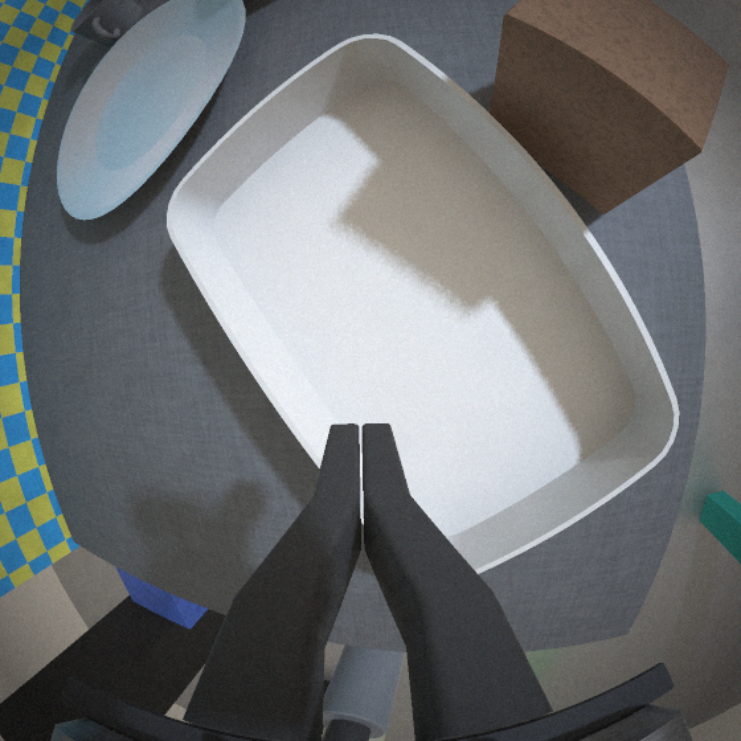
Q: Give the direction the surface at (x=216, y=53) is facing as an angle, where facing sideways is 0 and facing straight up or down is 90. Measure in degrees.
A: 67 degrees
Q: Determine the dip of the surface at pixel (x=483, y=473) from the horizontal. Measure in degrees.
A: 0 degrees
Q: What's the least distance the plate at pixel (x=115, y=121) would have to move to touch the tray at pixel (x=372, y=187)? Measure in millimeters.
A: 55 mm
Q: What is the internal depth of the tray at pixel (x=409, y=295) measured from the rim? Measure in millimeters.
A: 43 mm
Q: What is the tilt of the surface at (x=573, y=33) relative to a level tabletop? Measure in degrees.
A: 0 degrees
